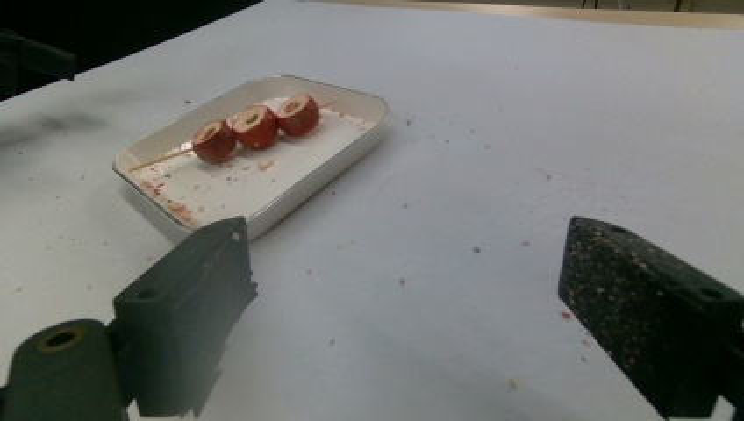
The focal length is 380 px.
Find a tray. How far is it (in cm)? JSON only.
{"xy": [257, 186], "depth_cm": 23.0}
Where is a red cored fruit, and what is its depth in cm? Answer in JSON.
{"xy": [255, 125], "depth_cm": 24.6}
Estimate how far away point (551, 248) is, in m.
0.164
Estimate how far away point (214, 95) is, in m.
0.357
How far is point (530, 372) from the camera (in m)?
0.128
